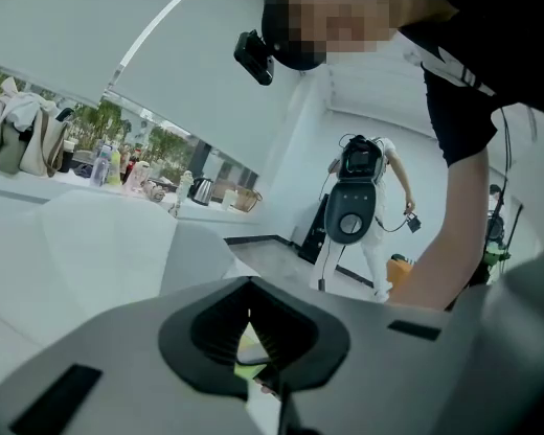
What's the z-distance of the point at (258, 132) from the camera in metres? Just the number.
2.17

Which is closer to the camera if you compare the point at (293, 141) and the point at (317, 234)?
point at (293, 141)

How far does the point at (258, 132) sit from the point at (317, 234) in metres? Just the number.
2.25

Of the point at (197, 244) and the point at (247, 154), which sits deeper in the scene?
point at (247, 154)

